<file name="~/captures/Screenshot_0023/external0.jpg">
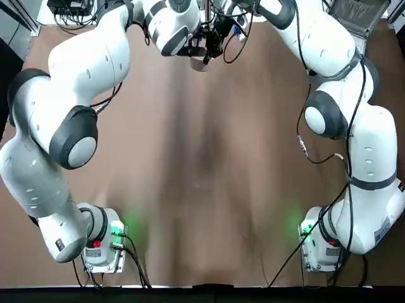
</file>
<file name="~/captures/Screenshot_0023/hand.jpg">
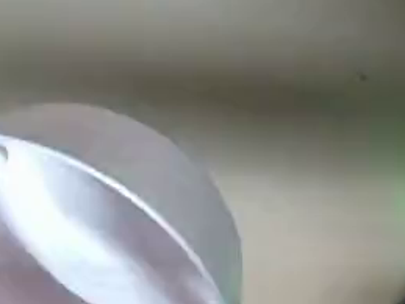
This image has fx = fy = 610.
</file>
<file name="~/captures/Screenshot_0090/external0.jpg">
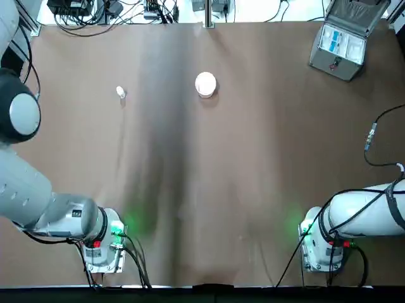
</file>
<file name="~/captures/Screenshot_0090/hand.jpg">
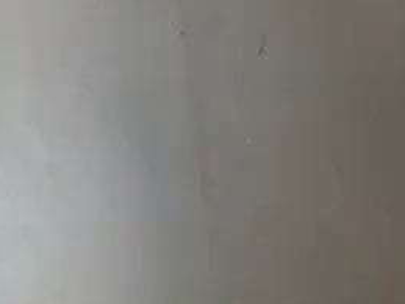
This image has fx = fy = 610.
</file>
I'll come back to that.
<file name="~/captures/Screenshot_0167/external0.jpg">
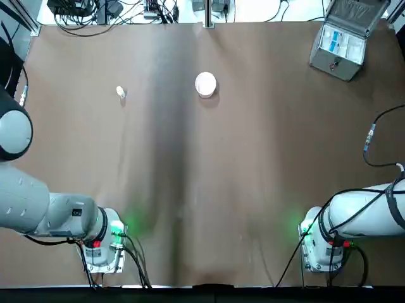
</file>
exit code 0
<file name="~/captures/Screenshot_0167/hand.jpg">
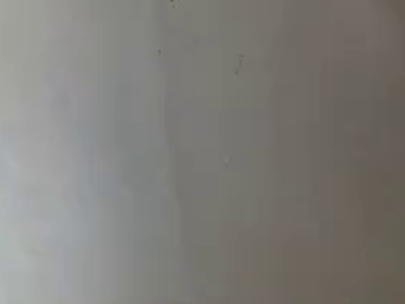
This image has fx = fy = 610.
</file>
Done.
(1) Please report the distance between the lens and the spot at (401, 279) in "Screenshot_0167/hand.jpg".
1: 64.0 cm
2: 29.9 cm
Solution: 1
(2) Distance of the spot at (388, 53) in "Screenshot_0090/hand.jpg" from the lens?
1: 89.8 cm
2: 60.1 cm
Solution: 2
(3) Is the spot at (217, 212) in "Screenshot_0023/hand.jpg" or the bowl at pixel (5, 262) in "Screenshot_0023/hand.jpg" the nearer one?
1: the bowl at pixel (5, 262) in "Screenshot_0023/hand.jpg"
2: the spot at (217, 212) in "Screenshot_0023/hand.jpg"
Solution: 2
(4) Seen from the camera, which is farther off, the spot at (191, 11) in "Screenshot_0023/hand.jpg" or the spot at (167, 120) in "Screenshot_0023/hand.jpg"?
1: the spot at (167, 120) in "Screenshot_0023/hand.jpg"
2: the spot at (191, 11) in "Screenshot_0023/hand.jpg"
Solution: 1
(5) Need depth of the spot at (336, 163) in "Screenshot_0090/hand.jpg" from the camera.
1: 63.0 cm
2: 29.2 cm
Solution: 1
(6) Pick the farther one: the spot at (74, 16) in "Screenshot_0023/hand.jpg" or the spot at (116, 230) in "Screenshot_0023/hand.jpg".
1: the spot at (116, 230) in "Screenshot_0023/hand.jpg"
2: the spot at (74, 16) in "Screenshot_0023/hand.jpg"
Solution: 2
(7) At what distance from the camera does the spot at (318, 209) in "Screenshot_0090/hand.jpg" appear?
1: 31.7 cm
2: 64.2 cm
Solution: 2
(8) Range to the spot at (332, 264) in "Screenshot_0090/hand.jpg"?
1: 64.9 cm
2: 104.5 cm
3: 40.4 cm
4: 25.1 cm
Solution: 1
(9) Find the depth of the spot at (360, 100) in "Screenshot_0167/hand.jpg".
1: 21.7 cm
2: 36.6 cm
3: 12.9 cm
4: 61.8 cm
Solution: 4
